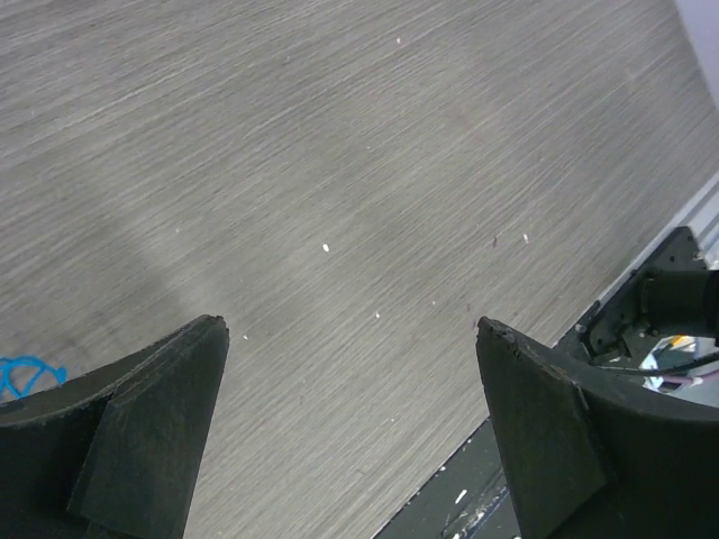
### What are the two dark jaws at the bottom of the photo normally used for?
Gripping and picking up objects

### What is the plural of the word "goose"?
The plural of "goose" is "geese".

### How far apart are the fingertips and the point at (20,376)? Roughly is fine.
From the end effector fingertips to the point at (20,376) it is 0.20 metres.

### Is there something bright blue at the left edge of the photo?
Yes, a thin, curvy bright blue thing is partly in view there.

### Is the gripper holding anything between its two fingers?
No, nothing.

